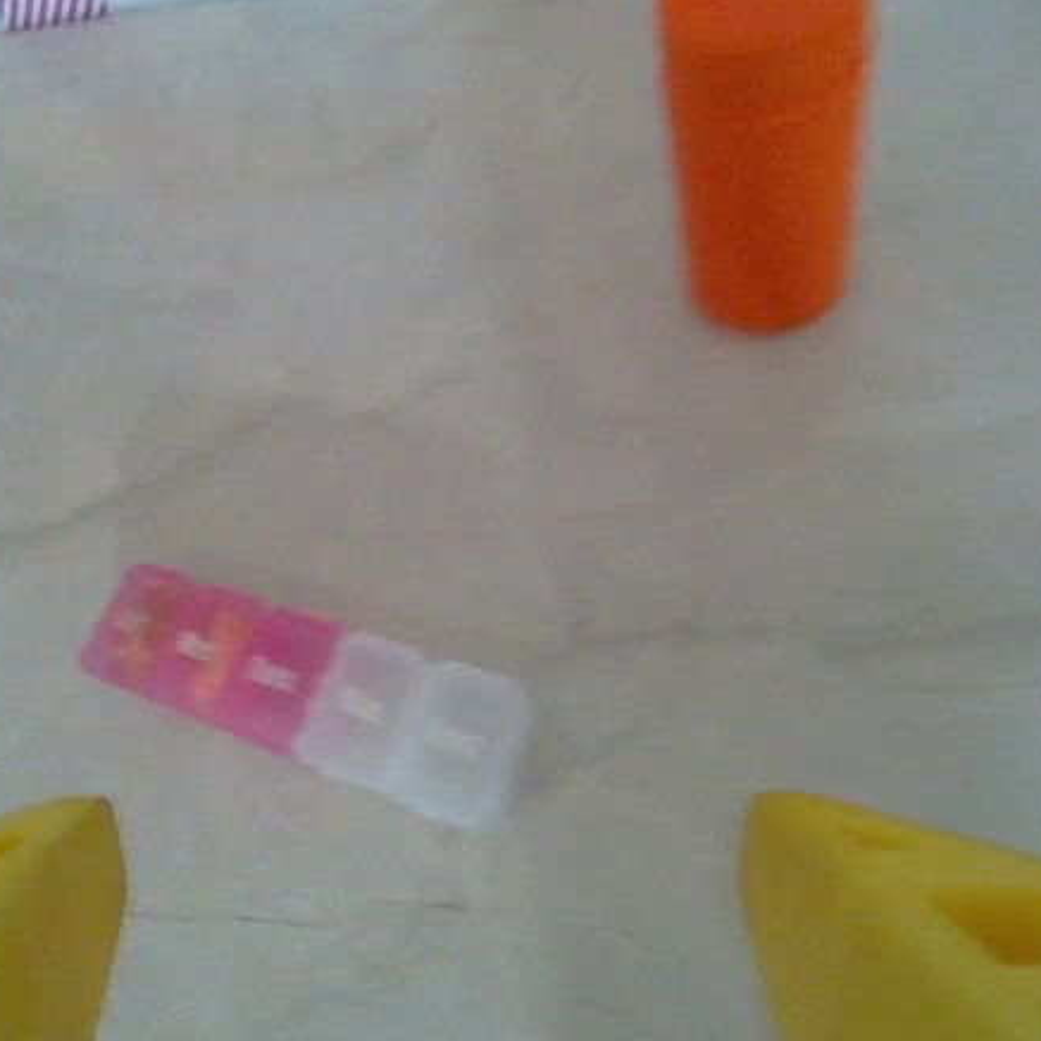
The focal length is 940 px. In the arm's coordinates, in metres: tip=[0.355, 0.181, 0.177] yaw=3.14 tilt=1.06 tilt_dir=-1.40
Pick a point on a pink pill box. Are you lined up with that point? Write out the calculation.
Pink pill box: pixel (301, 692)
Spot straight below the gripper: (629, 991)
Error right in the picture ≈ -0.080 m
Error up in the picture ≈ 0.077 m
Picture right, in the arm's axes = (cos(yaw), sin(yaw)) = (cos(3.14), sin(3.14)) = (-1.000, 0.002)
Picture up, in the arm's axes = (-sin(yaw), cos(yaw)) = (-0.002, -1.000)
Move = error right × picture right + error up × picture up = -0.080 × (-1.000, 0.002) + 0.077 × (-0.002, -1.000) = (0.080, -0.077) m
New position = tip + move = (0.355, 0.181) + (0.080, -0.077) = (0.435, 0.104) m
Length of the move = √(0.080² + (-0.077)²) = 0.111 m
Lined up (within 0.02 m)? 0.111 ≥ 0.02, so no
